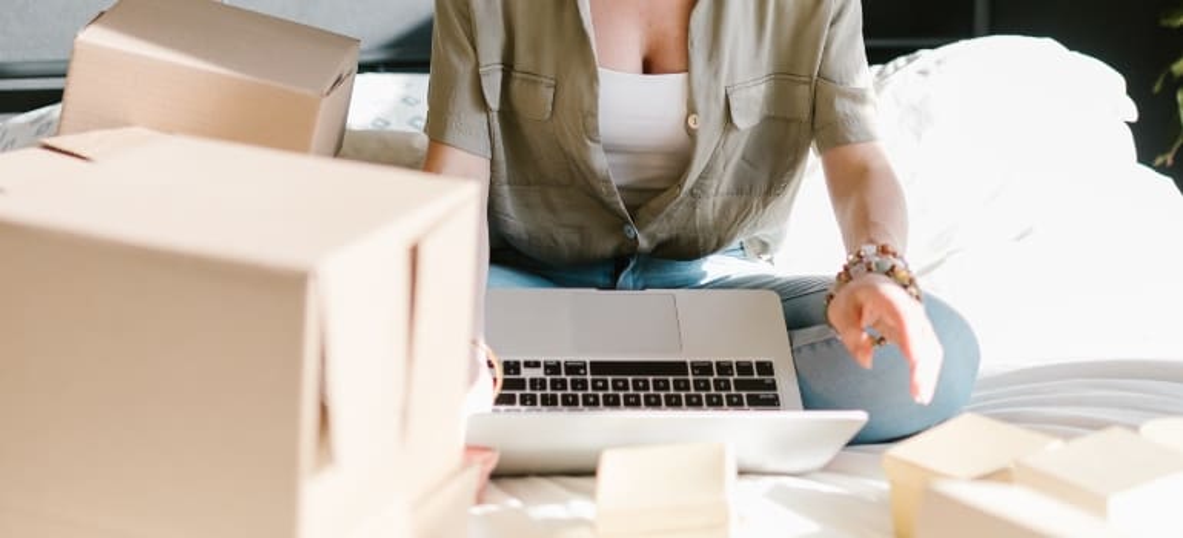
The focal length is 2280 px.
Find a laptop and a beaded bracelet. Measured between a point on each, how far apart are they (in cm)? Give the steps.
Laptop: at (649, 378), depth ≈ 222.0 cm
Beaded bracelet: at (874, 265), depth ≈ 209.3 cm
Difference across the image ≈ 23.2 cm
Depth difference = 222.0 - 209.3 = 12.7 cm
Total distance = sqrt(difference across the image^2 + depth difference^2) = sqrt(23.2^2 + 12.7^2) = 26.4 cm
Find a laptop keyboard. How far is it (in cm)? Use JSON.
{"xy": [638, 386], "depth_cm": 221.3}
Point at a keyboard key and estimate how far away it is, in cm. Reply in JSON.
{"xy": [638, 368], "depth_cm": 223.3}
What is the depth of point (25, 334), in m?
1.588
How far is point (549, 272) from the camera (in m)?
2.529
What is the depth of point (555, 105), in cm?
240.3
